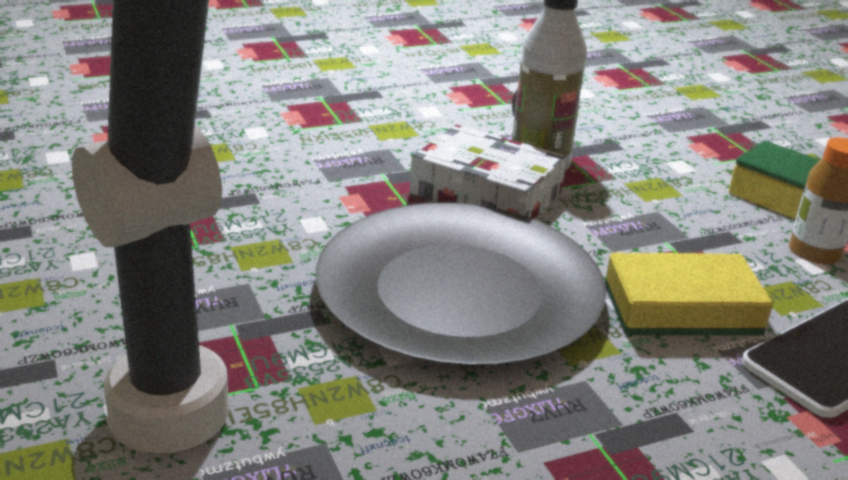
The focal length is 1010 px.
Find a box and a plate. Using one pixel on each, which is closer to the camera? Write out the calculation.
Box: at (487, 172), depth ≈ 84.8 cm
Plate: at (460, 283), depth ≈ 76.3 cm
Comparison: 76.3 < 84.8
Answer: plate
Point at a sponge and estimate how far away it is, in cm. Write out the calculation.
Pixel: (687, 294)
Edges: (609, 294), (767, 294)
Span in the image = 767 − 609 = 158 px
Physical span ≈ 11.2 cm
Depth = focal length × physical span ÷ span in the image = 1010 × 11.2 ÷ 158 = 71.6 cm
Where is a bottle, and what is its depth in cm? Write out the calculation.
Pixel: (551, 80)
Edges: (518, 78), (581, 86)
Span in the image = √((581 − 518)² + (86 − 78)²) = 64 px
Physical span ≈ 5.6 cm
Depth = focal length × physical span ÷ span in the image = 1010 × 5.6 ÷ 64 = 88.4 cm
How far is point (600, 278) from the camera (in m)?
0.757
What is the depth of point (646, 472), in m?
0.606
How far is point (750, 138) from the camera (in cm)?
103.0
